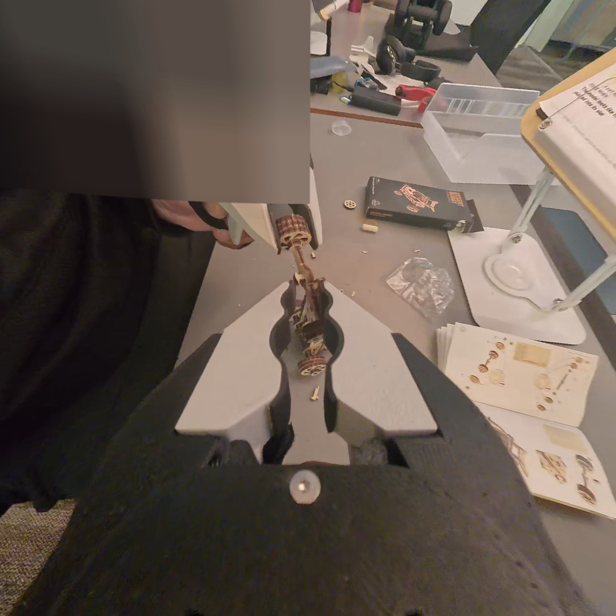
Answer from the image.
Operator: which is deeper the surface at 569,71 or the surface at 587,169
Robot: surface at 569,71
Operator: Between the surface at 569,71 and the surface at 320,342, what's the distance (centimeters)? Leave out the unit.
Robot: 524.5
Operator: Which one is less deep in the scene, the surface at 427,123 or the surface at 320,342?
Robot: surface at 320,342
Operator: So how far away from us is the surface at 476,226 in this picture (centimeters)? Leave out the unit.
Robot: 45.5
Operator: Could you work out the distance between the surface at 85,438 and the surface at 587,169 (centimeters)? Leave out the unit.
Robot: 58.7
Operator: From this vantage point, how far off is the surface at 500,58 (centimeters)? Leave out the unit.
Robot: 108.5
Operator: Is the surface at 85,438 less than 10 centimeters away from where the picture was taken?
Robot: no
